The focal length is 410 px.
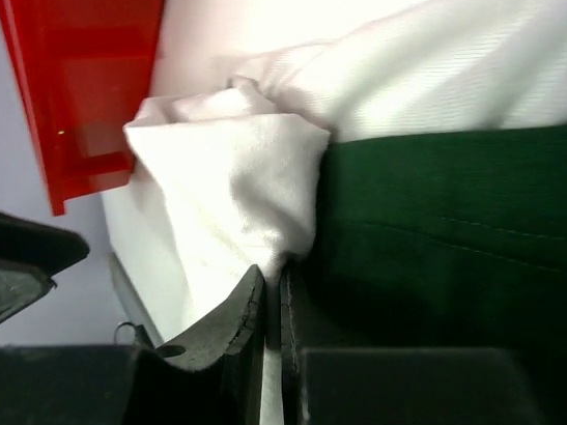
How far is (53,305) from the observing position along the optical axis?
0.706 metres

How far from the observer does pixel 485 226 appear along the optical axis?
8.9 cm

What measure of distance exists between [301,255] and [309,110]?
0.048 meters

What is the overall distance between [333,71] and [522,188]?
0.061m

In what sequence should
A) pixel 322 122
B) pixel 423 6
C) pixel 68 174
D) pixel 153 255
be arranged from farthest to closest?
pixel 153 255
pixel 68 174
pixel 322 122
pixel 423 6

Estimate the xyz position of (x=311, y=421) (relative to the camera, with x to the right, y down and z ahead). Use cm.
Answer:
(0.2, 1.6, 3.0)

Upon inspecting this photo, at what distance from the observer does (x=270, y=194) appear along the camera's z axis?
13.1cm

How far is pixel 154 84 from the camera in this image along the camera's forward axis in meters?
0.304

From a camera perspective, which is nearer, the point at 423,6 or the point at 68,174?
the point at 423,6

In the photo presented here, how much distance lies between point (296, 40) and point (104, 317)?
0.758 metres

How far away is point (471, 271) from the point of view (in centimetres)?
9.3

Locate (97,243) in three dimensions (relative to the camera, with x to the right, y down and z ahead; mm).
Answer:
(-318, 52, 703)

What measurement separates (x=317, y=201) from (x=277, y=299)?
0.042 meters

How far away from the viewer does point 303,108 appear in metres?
0.134

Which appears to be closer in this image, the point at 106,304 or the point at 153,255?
the point at 153,255

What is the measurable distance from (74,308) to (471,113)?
788 mm

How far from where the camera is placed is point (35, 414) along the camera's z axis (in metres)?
0.031

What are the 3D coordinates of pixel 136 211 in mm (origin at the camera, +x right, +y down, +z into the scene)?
(-165, 0, 460)

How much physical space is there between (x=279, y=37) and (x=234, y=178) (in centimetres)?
6.0

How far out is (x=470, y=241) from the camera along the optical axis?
93mm

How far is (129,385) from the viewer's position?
0.105ft

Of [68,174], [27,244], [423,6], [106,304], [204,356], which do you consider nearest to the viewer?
[204,356]

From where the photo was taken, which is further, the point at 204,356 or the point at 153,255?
the point at 153,255
